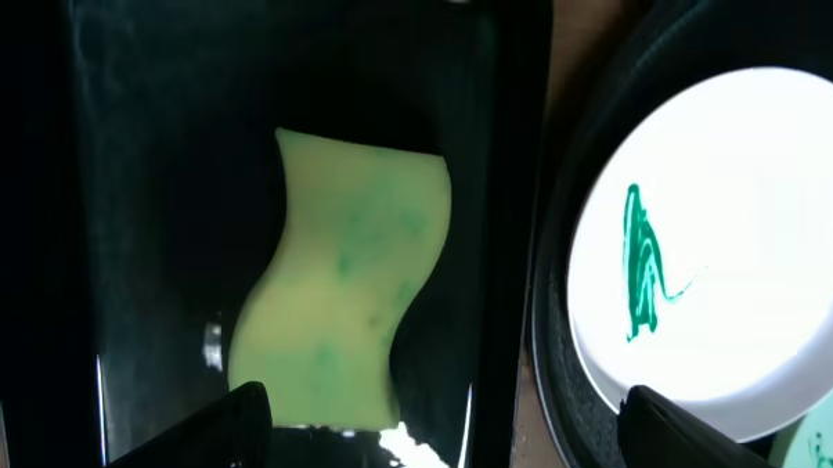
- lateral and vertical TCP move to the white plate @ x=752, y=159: Right by 15.5 cm / up by 1.4 cm.
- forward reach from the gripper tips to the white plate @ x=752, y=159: 15.2 cm.
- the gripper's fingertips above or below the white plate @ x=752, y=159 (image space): Below.
